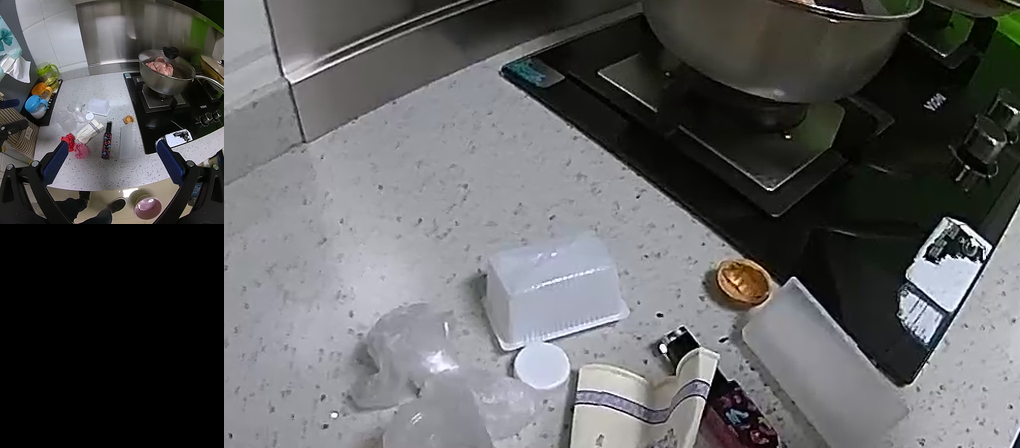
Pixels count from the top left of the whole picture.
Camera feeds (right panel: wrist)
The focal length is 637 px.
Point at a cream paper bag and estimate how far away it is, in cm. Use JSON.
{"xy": [635, 441], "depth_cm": 33.4}
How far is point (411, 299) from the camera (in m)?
0.39
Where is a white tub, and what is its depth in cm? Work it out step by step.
Pixel: (556, 287)
Edge pixels: (540, 246), (562, 336)
Size in pixels = √((562 - 540)² + (336 - 246)²) = 93 px
Actual size ≈ 5.4 cm
Depth = focal length · actual size / size in pixels = 637 · 5.4 / 93 = 37.0 cm
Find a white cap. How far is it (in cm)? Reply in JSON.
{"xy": [541, 366], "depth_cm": 35.8}
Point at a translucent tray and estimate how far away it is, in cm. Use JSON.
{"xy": [823, 382], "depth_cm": 36.6}
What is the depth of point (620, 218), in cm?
44.6
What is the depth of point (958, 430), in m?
0.36
